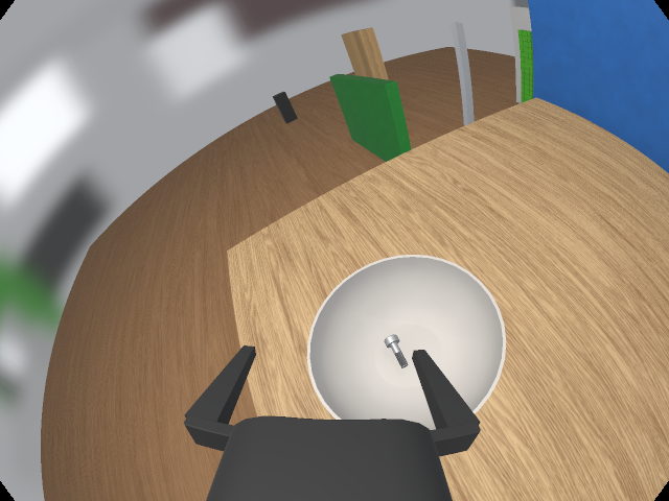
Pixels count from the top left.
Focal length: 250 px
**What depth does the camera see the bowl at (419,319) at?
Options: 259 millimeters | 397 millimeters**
259 millimeters

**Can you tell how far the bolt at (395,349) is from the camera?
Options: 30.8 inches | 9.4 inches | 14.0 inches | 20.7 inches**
9.4 inches

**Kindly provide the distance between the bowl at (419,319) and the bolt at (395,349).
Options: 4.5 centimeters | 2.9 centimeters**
4.5 centimeters

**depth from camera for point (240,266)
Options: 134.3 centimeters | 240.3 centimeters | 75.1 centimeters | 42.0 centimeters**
42.0 centimeters

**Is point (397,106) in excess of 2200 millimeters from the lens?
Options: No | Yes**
No

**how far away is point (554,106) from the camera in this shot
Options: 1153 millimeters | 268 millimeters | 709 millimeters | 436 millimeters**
436 millimeters

